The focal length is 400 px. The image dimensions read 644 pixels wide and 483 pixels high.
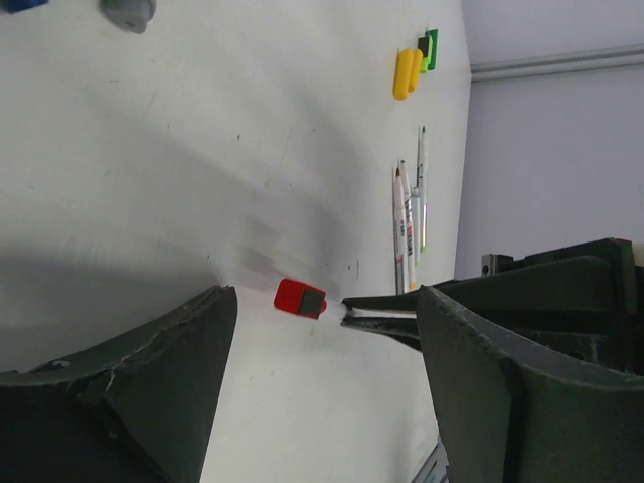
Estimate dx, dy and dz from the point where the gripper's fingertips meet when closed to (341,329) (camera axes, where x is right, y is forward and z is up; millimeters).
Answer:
(13, 113, -38)

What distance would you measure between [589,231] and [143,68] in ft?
2.516

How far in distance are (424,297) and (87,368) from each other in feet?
0.333

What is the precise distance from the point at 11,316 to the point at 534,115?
867 millimetres

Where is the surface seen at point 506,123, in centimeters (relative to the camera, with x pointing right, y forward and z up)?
(36.5, 77.6, 24.2)

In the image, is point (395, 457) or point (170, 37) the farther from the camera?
point (395, 457)

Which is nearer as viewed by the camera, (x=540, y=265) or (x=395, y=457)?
(x=540, y=265)

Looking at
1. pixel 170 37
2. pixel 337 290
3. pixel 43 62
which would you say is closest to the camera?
pixel 43 62

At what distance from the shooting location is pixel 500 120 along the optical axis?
782 millimetres

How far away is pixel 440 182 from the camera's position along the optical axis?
0.543 metres

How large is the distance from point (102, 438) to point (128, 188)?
7.1 cm

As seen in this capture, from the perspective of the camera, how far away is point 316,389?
9.20 inches

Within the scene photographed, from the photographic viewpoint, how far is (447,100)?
55.1cm

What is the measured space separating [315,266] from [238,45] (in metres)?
0.117

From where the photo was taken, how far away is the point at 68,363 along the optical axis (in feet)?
0.246

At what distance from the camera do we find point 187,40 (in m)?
0.129

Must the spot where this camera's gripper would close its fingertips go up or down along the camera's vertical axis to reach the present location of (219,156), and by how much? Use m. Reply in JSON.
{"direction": "up", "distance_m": 0.051}

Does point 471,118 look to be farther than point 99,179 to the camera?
Yes

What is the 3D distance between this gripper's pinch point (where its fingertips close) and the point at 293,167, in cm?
7.3

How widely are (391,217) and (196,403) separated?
266 mm

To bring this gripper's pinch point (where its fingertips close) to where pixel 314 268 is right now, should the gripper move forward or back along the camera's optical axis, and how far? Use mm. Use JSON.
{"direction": "forward", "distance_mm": 73}

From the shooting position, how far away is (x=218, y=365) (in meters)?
0.132

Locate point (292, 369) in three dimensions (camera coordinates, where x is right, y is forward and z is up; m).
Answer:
(-0.016, 0.207, -0.065)

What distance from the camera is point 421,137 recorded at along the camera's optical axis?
41.9cm

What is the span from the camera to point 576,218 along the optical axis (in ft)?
2.273

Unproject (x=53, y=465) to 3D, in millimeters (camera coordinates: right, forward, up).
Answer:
(-40, 58, -33)

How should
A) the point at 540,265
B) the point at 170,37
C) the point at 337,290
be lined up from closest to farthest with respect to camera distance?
the point at 170,37
the point at 540,265
the point at 337,290
